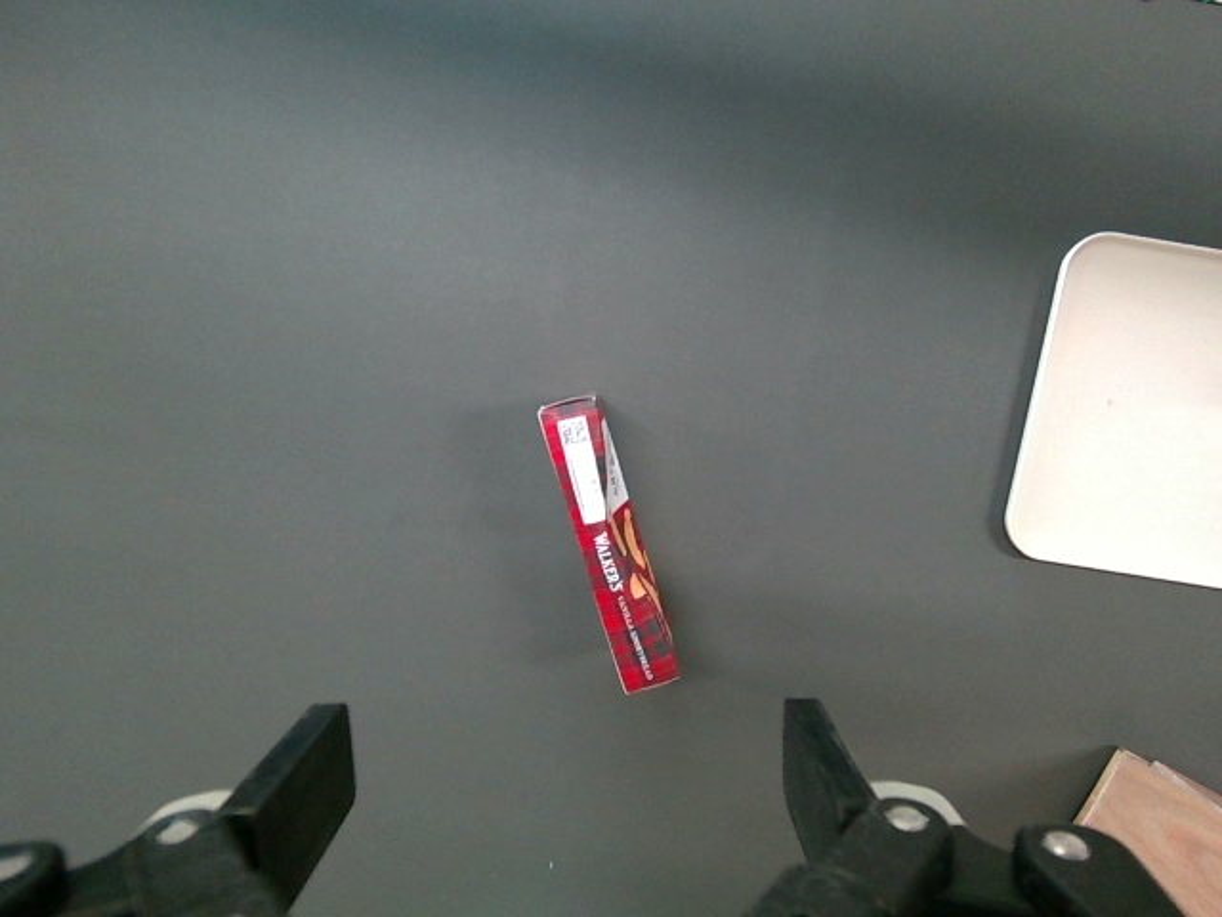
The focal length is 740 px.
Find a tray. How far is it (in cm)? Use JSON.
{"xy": [1137, 423], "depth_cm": 60.1}
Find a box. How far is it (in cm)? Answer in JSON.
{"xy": [611, 545], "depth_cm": 51.6}
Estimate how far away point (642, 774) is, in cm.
64.0
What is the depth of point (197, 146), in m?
0.578
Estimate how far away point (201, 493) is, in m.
0.612
